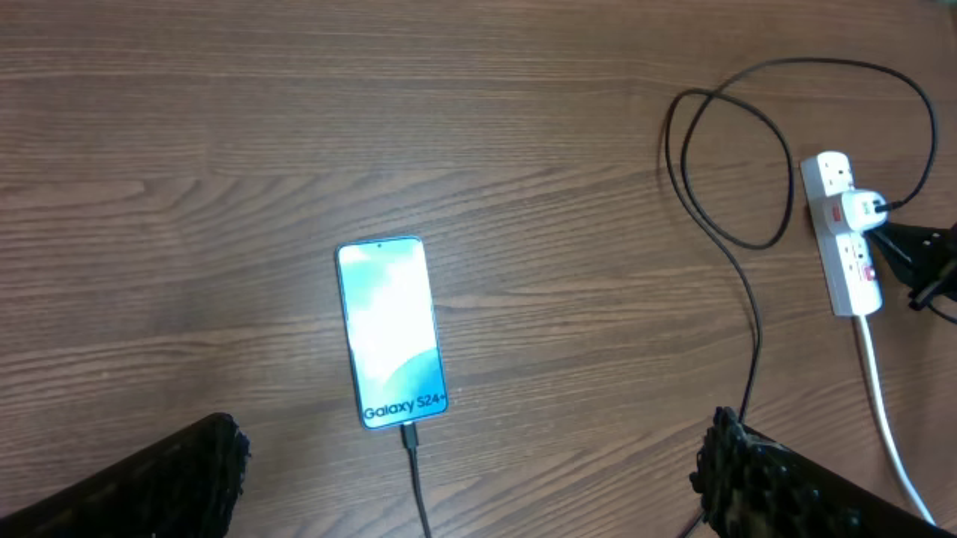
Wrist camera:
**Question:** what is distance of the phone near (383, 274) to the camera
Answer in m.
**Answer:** 0.423 m

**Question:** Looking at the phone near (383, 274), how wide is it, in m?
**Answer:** 0.076 m

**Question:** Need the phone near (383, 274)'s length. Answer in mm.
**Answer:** 158 mm

